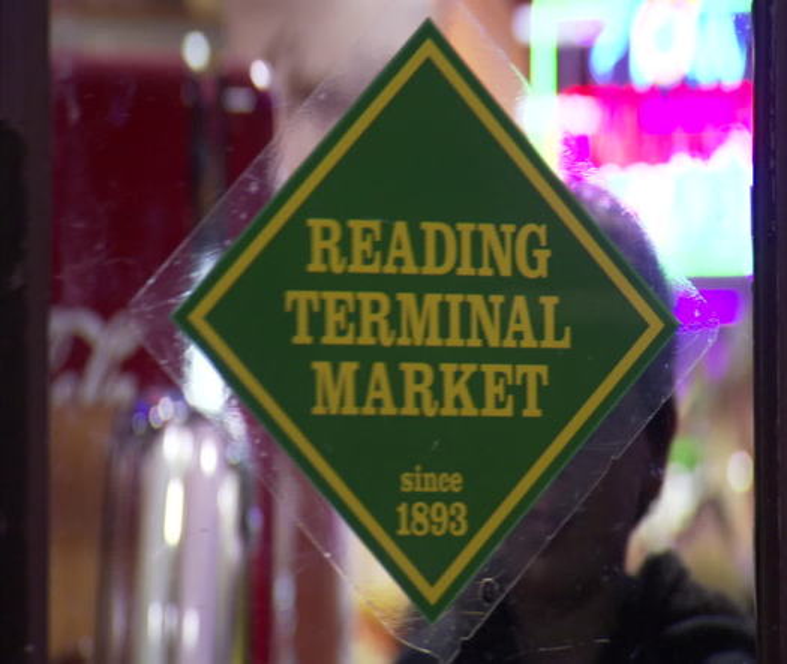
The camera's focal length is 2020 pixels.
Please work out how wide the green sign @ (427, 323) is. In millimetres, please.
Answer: 154 mm
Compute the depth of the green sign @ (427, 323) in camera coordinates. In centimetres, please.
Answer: 67.0 cm
